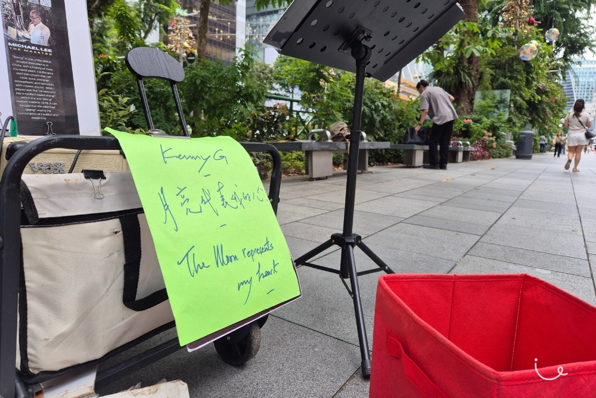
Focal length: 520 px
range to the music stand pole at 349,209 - 113 cm
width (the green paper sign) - 19 cm
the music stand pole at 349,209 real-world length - 71 cm
